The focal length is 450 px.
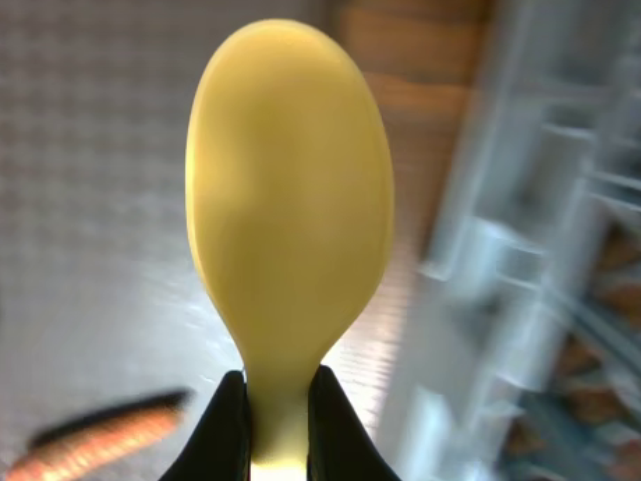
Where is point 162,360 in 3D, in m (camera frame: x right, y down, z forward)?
(-0.091, 0.069, 0.251)

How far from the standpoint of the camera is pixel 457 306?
0.23 metres

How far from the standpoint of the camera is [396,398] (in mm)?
251

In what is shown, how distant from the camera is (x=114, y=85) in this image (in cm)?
20.7

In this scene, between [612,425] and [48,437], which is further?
[48,437]

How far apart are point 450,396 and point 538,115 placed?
0.15 metres

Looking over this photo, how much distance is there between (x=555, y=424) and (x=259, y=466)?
0.22 metres

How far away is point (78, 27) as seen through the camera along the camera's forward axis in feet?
0.66

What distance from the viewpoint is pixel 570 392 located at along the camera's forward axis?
24.4cm

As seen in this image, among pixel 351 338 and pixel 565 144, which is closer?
pixel 565 144

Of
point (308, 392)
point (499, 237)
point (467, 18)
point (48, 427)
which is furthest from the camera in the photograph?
point (48, 427)

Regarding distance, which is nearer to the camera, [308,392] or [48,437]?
[308,392]

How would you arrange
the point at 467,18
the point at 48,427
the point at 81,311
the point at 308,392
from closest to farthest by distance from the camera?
the point at 308,392
the point at 467,18
the point at 81,311
the point at 48,427

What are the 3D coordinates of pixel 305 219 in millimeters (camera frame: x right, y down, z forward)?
(-3, -4, 91)

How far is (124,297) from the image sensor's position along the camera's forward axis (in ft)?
0.79

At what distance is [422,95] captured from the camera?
0.678 feet

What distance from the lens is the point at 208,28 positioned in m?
0.20

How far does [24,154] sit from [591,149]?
0.27 meters

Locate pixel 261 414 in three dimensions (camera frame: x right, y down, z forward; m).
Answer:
(-0.012, 0.034, 0.087)

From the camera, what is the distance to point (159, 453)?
270 mm

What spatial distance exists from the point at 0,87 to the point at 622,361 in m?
0.34

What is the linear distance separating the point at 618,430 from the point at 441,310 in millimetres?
113

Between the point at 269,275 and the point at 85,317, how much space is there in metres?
0.20
